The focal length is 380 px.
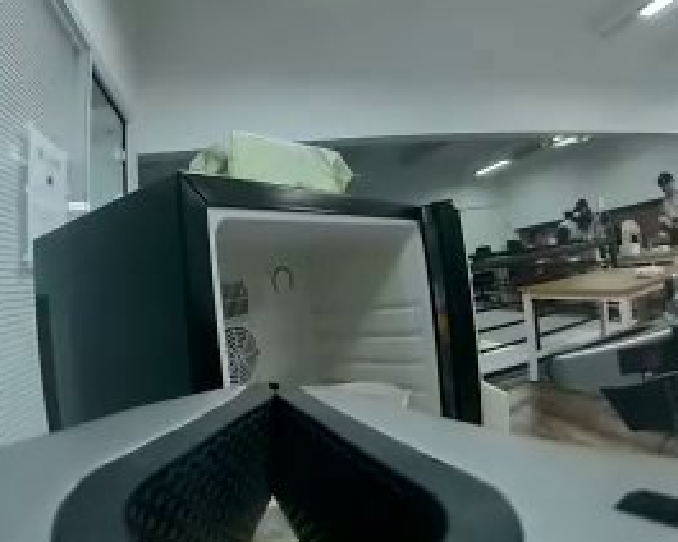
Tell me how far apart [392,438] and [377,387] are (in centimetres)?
51.7

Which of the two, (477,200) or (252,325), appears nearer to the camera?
(252,325)

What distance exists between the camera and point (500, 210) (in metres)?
4.459

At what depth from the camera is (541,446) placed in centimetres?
8.1

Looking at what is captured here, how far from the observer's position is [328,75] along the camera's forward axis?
2891 millimetres

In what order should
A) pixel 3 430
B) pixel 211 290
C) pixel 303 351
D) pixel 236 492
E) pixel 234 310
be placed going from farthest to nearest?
pixel 3 430 > pixel 303 351 > pixel 234 310 > pixel 211 290 > pixel 236 492

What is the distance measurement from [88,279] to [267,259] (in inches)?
12.12

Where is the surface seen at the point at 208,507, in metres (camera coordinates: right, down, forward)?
(-0.028, 0.057, 0.083)

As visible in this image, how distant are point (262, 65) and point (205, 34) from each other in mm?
538

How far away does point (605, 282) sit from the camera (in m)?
2.591

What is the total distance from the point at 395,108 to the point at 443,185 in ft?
4.712

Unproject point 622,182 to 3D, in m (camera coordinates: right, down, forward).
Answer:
(3.931, -1.043, 4.785)

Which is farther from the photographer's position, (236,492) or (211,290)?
(211,290)

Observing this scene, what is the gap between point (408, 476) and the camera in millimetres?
74

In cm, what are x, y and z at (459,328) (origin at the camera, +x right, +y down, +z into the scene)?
(16.9, 8.3, 55.6)

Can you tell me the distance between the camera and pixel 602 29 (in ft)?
11.884

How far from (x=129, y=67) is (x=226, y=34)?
0.858 metres

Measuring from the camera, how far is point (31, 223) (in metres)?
1.008

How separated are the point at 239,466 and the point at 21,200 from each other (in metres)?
1.301

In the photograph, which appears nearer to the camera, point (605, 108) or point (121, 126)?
point (121, 126)

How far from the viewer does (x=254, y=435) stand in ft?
0.333

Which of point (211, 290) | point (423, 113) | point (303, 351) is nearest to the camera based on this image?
point (211, 290)

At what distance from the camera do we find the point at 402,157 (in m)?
4.073
